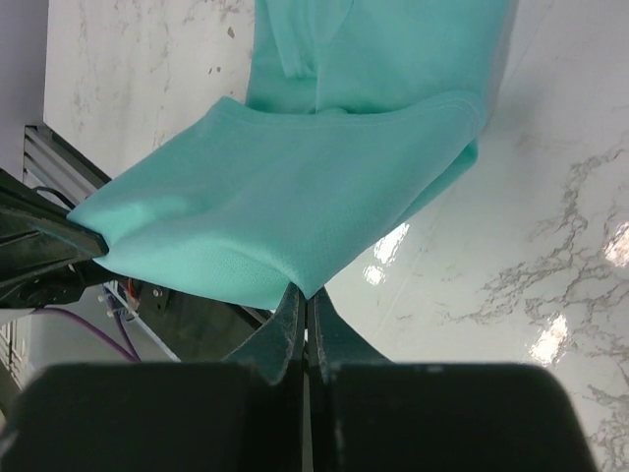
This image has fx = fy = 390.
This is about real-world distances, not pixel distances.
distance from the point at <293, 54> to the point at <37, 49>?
They're about 501 millimeters apart.
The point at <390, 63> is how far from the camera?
The camera is 252 millimeters from the point at <390, 63>.
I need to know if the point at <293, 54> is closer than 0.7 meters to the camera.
Yes.
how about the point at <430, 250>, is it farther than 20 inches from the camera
No.
